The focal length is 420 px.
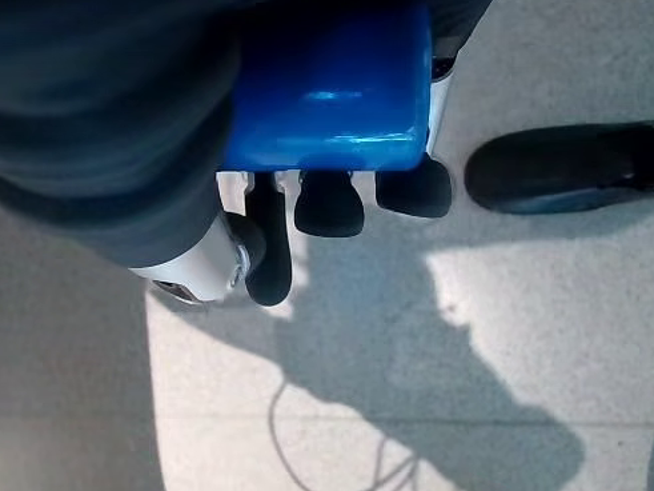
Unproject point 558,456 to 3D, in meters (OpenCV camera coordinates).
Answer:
(0.216, 0.199, 0.421)

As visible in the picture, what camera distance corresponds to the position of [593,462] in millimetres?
418

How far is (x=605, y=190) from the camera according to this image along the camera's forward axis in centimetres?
37.6

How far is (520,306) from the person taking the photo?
0.423 meters

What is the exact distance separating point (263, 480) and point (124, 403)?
0.170 m

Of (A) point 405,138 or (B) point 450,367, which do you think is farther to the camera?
(B) point 450,367

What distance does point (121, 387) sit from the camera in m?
0.432

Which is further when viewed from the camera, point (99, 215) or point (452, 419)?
point (452, 419)

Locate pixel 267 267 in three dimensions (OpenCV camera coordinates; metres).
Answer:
(-0.018, 0.007, 0.125)

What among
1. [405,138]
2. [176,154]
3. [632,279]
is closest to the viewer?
[176,154]

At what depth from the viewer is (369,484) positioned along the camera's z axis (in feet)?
1.409

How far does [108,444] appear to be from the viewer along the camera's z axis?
0.440m

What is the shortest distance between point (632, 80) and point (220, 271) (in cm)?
44.8

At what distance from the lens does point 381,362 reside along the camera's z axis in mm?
428

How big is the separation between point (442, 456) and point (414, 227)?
22.7 centimetres

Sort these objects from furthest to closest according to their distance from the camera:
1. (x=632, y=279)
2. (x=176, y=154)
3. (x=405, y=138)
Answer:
(x=632, y=279) → (x=405, y=138) → (x=176, y=154)

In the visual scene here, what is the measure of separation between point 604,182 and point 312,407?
32.7cm

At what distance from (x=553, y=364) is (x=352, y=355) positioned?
18.5 cm

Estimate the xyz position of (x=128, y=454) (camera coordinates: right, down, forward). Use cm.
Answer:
(-21.8, 23.0, 44.0)

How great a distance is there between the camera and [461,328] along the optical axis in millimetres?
425

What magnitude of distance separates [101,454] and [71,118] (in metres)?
0.515

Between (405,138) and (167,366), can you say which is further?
(167,366)

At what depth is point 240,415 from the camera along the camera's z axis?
434 millimetres
